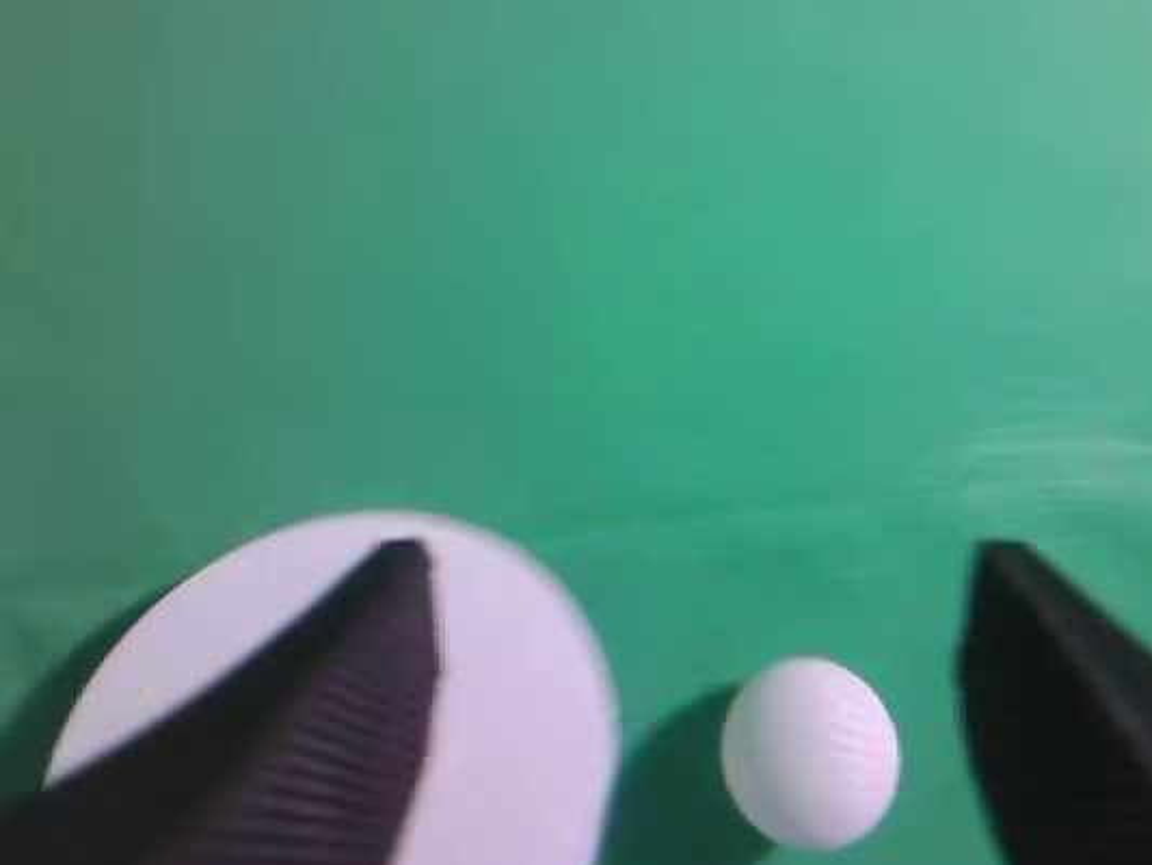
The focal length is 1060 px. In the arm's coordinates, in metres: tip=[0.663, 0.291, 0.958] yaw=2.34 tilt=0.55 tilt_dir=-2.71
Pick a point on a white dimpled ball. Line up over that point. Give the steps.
White dimpled ball: at (809, 751)
Where the gripper would land: (584, 555)
Gap right in the picture ≈ 0.047 m
Gap up in the picture ≈ -0.040 m
Picture right, in the arm's axes = (cos(yaw), sin(yaw)) = (cos(2.34), sin(2.34)) = (-0.696, 0.718)
Picture up, in the arm's axes = (-sin(yaw), cos(yaw)) = (-0.718, -0.696)
Move = gap right · picture right + gap up · picture up = 0.047 · (-0.696, 0.718) + (-0.040) · (-0.718, -0.696) = (-0.004, 0.062) m
Goal = tip + move = (0.663, 0.291) + (-0.004, 0.062) = (0.659, 0.353) m
Length of the move = √((-0.004)² + 0.062²) = 0.062 m
Lined up already (within 0.02 m)? 0.062 ≥ 0.02, so no
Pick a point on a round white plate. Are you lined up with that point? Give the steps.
Round white plate: at (519, 699)
Where the gripper would land: (584, 555)
Gap right in the picture ≈ -0.014 m
Gap up in the picture ≈ -0.033 m
Picture right, in the arm's axes = (cos(yaw), sin(yaw)) = (cos(2.34), sin(2.34)) = (-0.696, 0.718)
Picture up, in the arm's axes = (-sin(yaw), cos(yaw)) = (-0.718, -0.696)
Move = gap right · picture right + gap up · picture up = -0.014 · (-0.696, 0.718) + (-0.033) · (-0.718, -0.696) = (0.033, 0.013) m
Goal = tip + move = (0.663, 0.291) + (0.033, 0.013) = (0.696, 0.304) m
Length of the move = √(0.033² + 0.013²) = 0.035 m
Lined up (within 0.02 m)? 0.035 ≥ 0.02, so no
